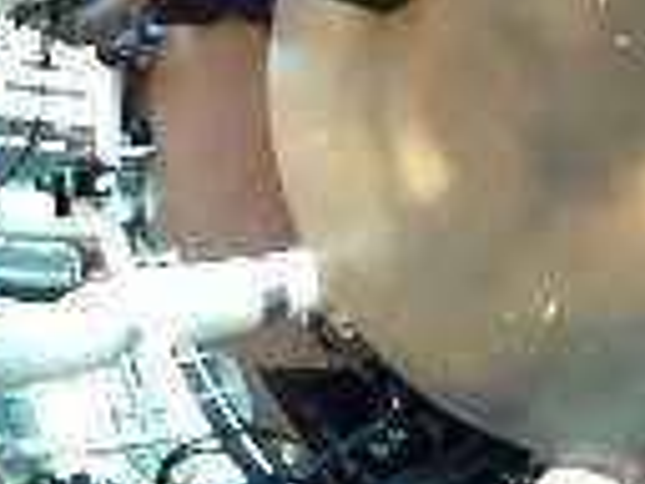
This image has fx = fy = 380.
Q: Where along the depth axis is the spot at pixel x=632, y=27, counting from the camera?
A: approx. 0.183 metres
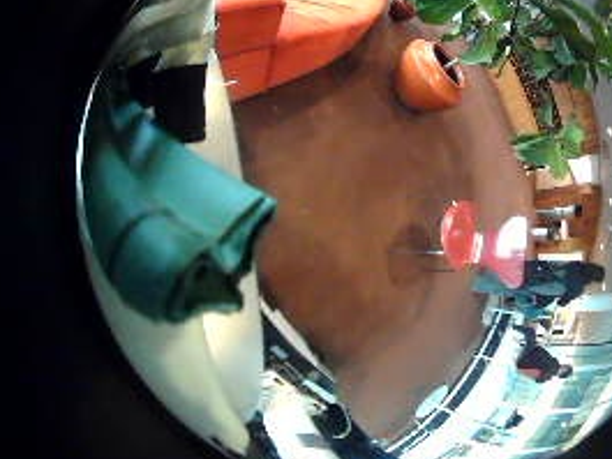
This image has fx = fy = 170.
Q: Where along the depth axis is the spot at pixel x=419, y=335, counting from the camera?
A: approx. 1.279 metres
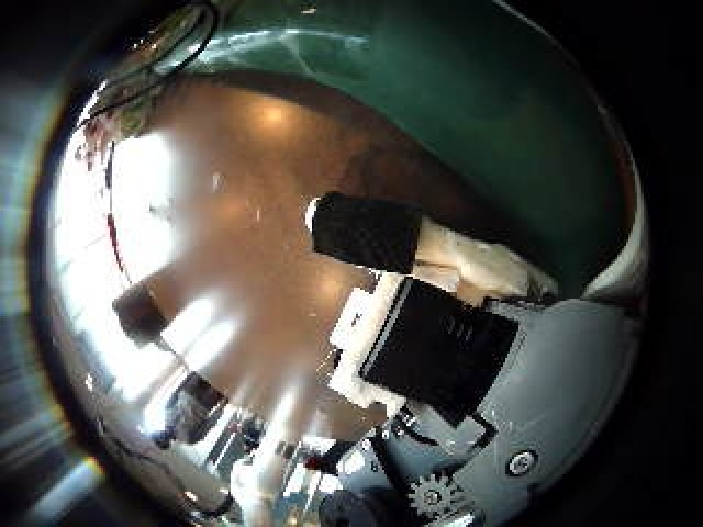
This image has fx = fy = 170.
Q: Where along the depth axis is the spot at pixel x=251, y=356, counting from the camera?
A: approx. 0.108 metres
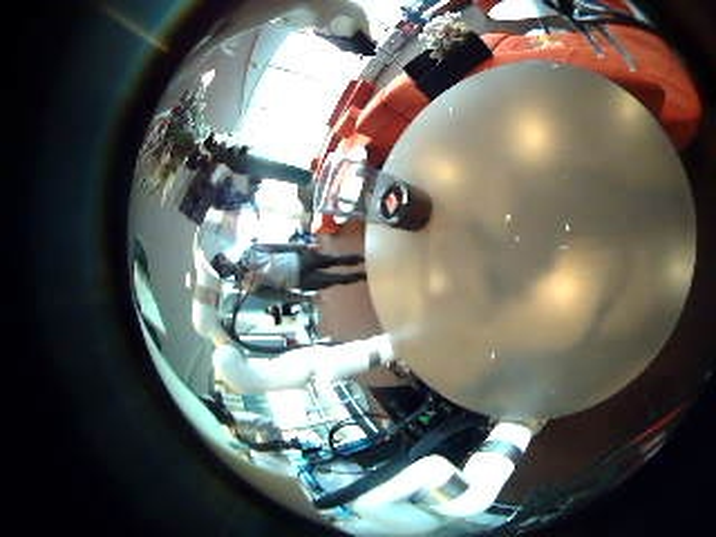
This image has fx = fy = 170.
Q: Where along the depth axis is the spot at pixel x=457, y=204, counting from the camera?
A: approx. 0.376 metres
